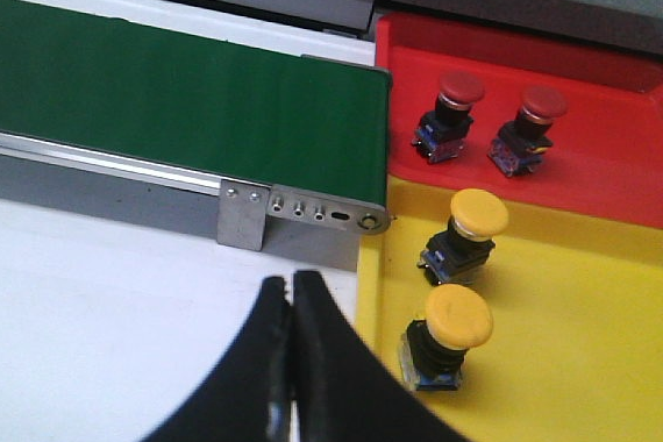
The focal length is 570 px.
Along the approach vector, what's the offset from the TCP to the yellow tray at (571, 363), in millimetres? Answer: Approx. 218 mm.
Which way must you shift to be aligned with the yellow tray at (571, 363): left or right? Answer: Right.
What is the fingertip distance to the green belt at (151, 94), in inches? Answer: Approx. 13.0 in.
